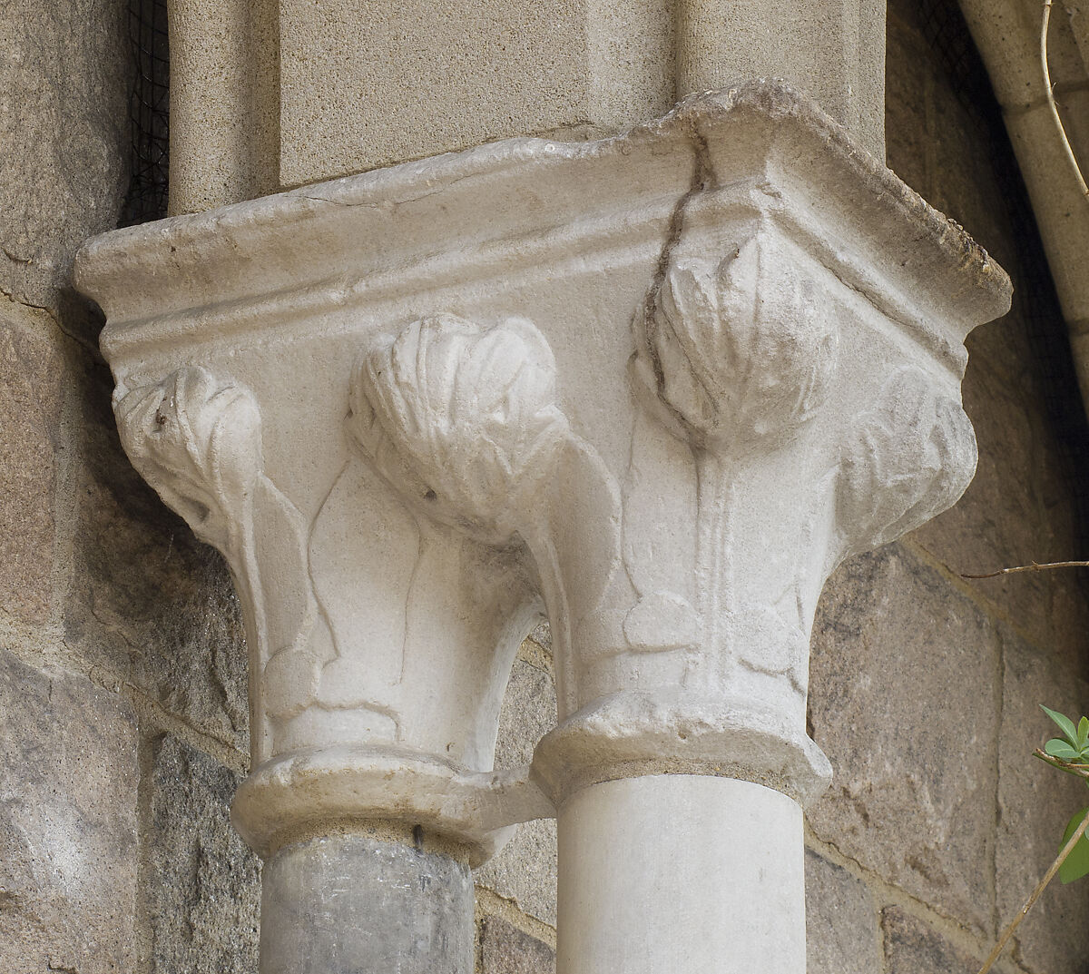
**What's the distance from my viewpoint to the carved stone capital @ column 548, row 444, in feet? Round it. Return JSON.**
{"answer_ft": 4}

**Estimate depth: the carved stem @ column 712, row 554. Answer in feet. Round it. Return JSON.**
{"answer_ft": 4}

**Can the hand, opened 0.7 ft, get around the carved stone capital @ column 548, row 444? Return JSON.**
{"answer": false}

